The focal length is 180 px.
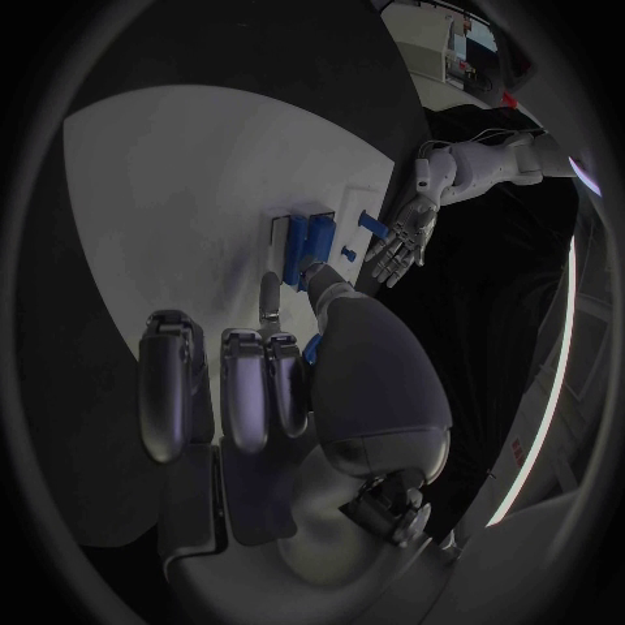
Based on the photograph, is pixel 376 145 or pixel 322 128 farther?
pixel 376 145

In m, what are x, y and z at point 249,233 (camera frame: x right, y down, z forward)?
(-0.043, -0.047, 0.121)

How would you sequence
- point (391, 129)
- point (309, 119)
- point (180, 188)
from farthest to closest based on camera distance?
point (391, 129)
point (309, 119)
point (180, 188)

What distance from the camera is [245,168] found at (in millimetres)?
92

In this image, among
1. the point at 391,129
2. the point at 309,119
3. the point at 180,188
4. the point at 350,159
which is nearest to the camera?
the point at 180,188

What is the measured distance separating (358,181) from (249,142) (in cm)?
15.7

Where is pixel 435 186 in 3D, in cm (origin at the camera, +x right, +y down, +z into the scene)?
(29.2, -23.1, 29.8)

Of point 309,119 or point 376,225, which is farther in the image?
point 376,225

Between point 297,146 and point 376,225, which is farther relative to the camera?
point 376,225

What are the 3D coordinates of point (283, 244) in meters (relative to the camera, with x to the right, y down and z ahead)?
(-0.020, -0.045, 0.138)

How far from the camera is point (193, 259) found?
9.6 cm

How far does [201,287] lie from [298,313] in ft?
0.50

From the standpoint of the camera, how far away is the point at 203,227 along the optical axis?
0.09 meters

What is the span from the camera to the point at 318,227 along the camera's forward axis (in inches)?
5.55

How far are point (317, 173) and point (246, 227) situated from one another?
2.99 inches

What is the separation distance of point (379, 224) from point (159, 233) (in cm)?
24.1

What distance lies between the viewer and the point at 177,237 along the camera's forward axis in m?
0.08

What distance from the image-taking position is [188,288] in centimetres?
10.2

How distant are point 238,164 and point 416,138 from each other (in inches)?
16.49

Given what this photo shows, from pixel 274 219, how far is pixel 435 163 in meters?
0.42

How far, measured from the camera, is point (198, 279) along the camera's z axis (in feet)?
0.35

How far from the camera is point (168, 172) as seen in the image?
60 millimetres

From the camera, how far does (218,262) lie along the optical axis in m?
0.11
